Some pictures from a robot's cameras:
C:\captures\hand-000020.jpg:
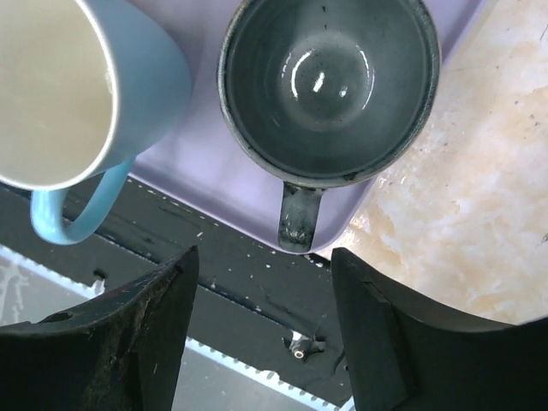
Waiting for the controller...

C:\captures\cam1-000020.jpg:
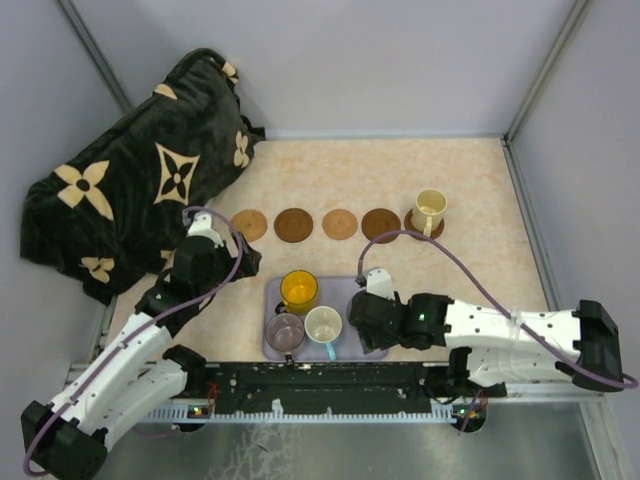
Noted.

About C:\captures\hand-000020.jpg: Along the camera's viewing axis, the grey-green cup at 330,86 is 7.6 in out.
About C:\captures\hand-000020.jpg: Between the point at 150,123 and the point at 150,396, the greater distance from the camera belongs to the point at 150,123.
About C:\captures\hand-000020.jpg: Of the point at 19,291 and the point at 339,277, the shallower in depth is the point at 339,277.
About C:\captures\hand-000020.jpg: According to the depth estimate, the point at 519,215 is 8.4 in from the camera.
